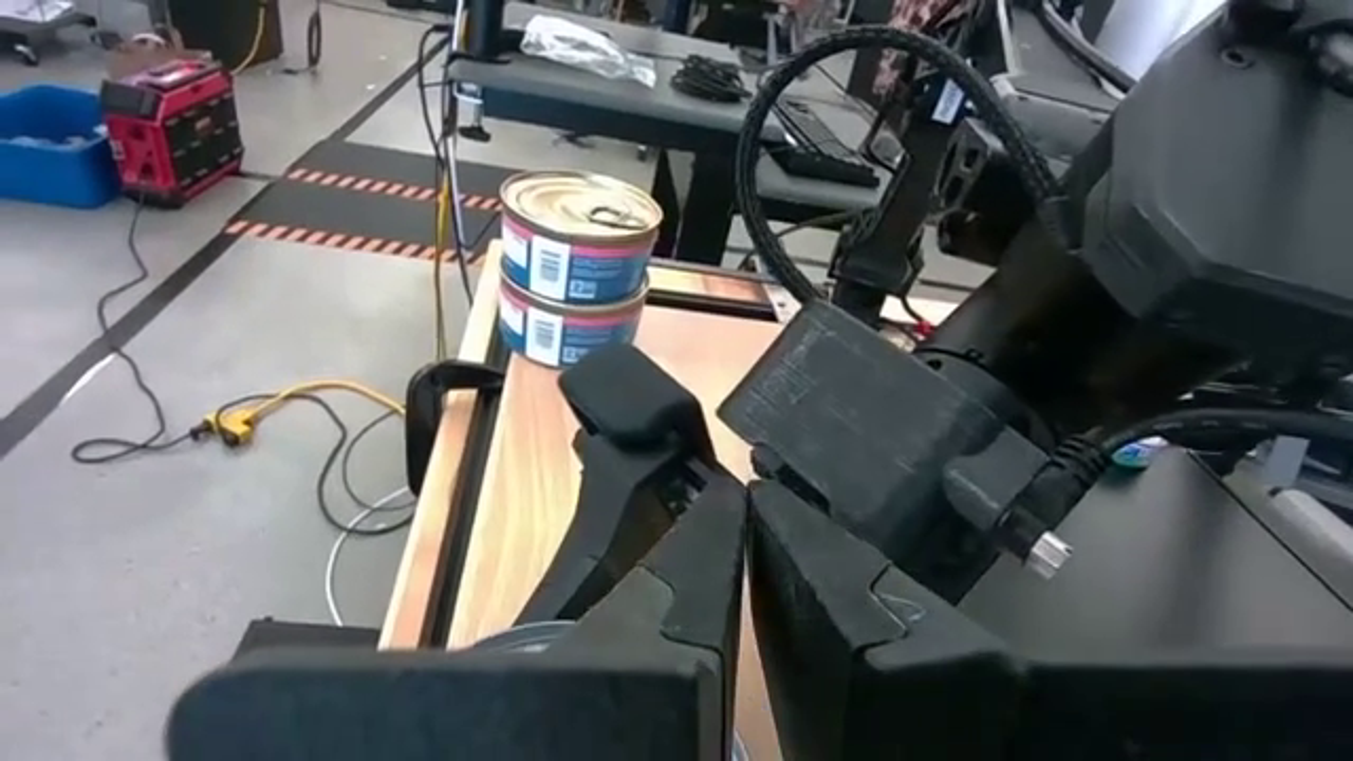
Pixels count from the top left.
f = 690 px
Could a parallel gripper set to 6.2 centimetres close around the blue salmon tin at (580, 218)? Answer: no
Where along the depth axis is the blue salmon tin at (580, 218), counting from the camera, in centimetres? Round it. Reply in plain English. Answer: The blue salmon tin at (580, 218) sits 35 centimetres from the camera.
